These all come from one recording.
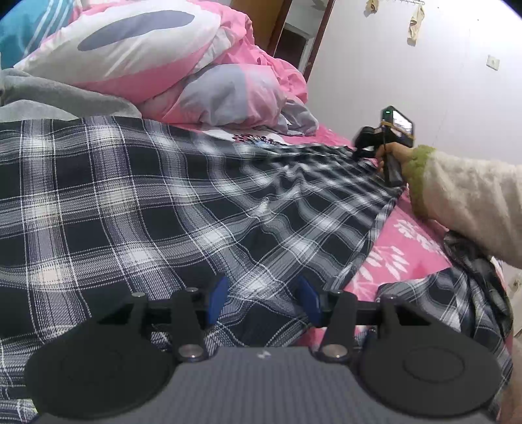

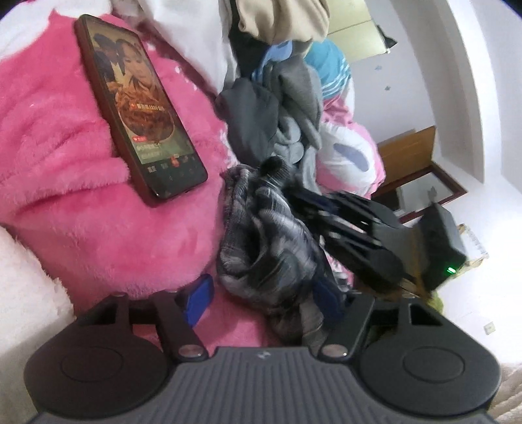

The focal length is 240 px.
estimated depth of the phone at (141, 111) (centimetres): 12.9
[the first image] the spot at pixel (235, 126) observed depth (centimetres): 45.8
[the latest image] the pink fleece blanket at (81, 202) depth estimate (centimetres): 8.7
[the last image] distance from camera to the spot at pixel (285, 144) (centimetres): 40.5
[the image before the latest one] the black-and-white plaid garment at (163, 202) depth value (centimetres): 18.8
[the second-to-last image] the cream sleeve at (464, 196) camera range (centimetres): 27.2
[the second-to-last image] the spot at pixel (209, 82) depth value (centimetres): 39.6
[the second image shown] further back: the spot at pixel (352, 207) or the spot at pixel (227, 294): spot at pixel (352, 207)
